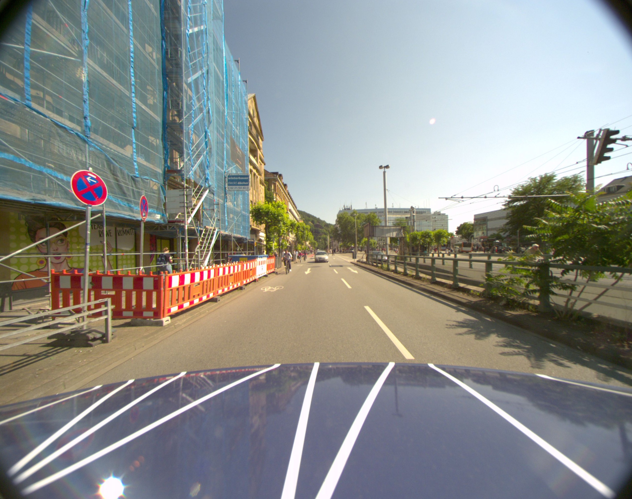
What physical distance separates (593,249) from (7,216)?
12814 mm

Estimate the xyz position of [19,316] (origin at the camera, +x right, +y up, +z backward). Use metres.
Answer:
(-7.64, -1.66, -5.70)

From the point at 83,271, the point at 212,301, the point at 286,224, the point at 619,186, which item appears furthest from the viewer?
the point at 619,186

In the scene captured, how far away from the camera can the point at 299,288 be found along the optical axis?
9928 mm

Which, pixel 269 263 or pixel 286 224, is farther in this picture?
pixel 286 224

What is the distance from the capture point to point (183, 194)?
6.03 meters

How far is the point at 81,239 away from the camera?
305 inches

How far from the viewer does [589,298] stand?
24.3ft

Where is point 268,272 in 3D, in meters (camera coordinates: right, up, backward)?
(-3.02, -1.23, -13.62)

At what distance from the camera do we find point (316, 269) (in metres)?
19.1

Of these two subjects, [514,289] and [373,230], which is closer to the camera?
[514,289]

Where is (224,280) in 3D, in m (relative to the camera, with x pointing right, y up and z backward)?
(-3.11, -0.96, -7.43)

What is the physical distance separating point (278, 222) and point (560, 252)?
69.5 feet

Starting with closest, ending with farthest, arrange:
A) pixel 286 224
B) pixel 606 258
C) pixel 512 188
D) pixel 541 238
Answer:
1. pixel 606 258
2. pixel 541 238
3. pixel 286 224
4. pixel 512 188

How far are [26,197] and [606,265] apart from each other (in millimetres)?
11687

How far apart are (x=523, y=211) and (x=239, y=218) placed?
54.4 meters

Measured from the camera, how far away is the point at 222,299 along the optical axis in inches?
303

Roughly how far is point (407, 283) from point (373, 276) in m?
3.21

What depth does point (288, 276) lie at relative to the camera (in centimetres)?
1475

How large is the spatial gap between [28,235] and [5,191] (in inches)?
120

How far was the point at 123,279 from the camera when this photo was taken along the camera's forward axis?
9.32m

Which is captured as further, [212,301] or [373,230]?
[373,230]

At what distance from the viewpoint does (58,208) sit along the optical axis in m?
5.24
